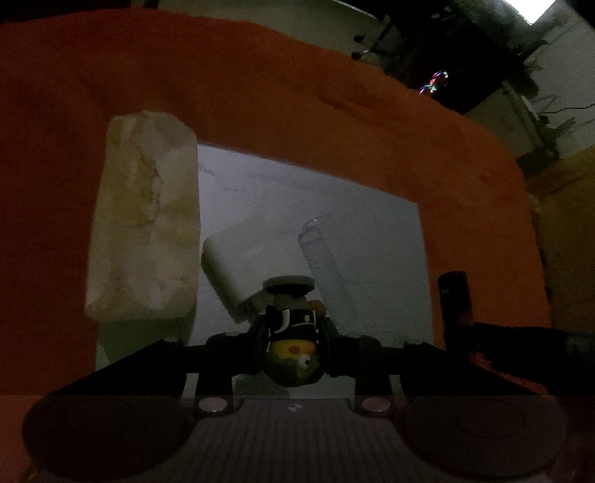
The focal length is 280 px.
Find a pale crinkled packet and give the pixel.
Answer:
(145, 230)

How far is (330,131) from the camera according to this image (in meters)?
0.361

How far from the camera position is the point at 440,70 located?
0.963 meters

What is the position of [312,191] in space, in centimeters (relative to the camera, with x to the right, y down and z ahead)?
(1.4, -7.1, 28.2)

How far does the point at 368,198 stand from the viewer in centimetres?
31.6

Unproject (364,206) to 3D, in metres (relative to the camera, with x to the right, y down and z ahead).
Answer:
(0.076, -0.061, 0.308)

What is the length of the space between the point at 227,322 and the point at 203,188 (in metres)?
0.119

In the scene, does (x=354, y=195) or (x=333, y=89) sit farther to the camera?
(x=333, y=89)

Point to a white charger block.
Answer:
(242, 260)

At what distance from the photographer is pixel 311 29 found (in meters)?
1.301

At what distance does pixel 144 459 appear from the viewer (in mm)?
38

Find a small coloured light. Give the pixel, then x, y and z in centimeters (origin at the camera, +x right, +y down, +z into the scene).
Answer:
(435, 80), at (63.1, -82.9, 97.2)

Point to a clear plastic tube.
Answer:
(331, 260)

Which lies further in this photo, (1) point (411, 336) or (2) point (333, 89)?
(2) point (333, 89)

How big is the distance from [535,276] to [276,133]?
718mm

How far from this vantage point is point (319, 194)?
286 mm

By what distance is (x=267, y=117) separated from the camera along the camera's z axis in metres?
0.324

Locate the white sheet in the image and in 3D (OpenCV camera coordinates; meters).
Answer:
(364,208), at (0.075, -0.059, 0.307)

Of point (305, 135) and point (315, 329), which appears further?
point (305, 135)

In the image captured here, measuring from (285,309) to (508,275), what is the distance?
557 mm

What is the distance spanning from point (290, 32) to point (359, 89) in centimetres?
127.9

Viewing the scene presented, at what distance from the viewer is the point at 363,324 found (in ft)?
0.861
